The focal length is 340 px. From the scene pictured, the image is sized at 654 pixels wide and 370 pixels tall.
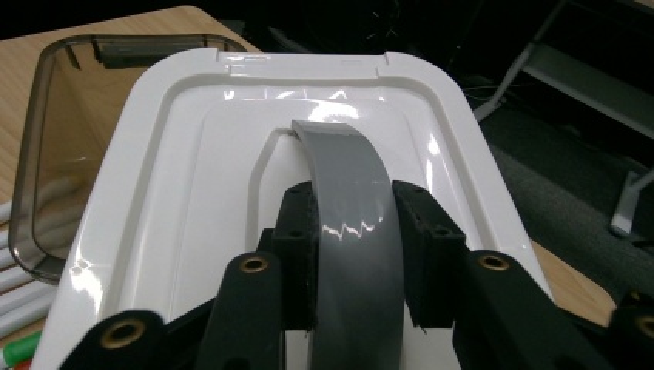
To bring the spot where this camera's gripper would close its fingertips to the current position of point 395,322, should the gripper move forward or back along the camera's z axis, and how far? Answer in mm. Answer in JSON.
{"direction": "back", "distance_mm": 33}

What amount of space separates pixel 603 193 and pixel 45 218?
197.8 centimetres

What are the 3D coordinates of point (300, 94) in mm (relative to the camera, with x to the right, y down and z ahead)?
(-15, -52, 194)

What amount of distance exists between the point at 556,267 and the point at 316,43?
1.552 m

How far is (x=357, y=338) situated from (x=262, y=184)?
0.099m

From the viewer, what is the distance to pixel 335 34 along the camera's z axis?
1.631 m

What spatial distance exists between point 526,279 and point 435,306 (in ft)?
0.068

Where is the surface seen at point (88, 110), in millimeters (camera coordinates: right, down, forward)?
(-222, -70, 311)

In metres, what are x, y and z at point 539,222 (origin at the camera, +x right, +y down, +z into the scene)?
(0.860, 0.153, 1.348)

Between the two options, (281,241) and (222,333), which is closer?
(222,333)

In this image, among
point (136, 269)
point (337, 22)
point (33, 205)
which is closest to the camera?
point (136, 269)

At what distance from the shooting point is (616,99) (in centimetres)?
150.2

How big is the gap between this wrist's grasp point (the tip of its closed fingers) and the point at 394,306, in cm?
4.0

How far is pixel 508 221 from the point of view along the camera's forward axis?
14.3cm

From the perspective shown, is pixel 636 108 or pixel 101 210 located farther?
pixel 636 108

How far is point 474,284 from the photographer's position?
0.063 m

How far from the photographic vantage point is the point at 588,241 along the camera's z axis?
4.363ft

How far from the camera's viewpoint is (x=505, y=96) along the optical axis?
6.059 ft

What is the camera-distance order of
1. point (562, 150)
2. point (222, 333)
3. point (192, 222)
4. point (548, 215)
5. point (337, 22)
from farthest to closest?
point (562, 150) → point (337, 22) → point (548, 215) → point (192, 222) → point (222, 333)

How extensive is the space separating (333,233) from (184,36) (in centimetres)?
31.9

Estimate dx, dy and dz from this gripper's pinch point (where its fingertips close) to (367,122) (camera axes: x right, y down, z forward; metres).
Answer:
(0.014, -0.041, 0.073)

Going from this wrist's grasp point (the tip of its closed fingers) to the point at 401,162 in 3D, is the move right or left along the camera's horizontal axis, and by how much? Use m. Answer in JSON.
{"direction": "right", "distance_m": 0.030}

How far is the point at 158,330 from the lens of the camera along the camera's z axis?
0.177 ft

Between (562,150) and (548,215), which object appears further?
(562,150)

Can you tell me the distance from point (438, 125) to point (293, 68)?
3.55 inches

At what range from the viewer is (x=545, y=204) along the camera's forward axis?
1.423m

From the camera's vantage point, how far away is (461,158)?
0.554 feet
